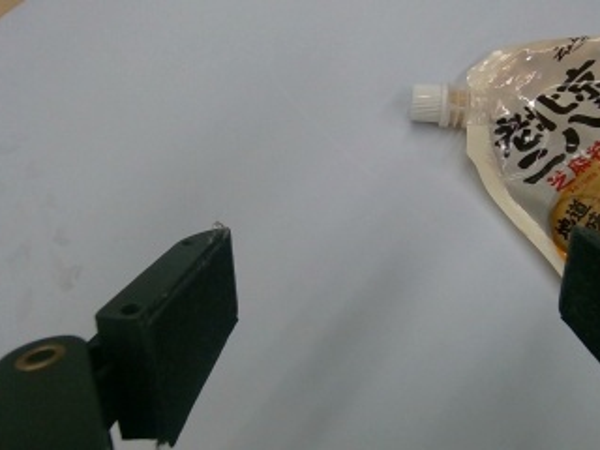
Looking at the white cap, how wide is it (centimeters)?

around 1.7 cm

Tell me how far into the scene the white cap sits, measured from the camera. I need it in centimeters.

around 19.1 cm

